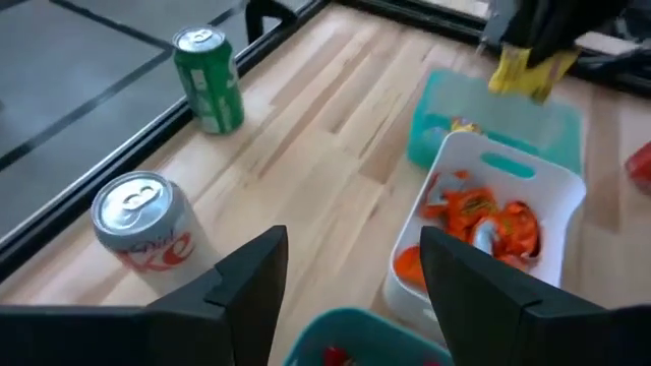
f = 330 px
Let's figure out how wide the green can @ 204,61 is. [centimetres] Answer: Around 6.1cm.
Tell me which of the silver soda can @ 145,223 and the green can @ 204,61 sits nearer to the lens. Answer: The silver soda can.
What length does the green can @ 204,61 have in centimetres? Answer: Around 12.5cm.
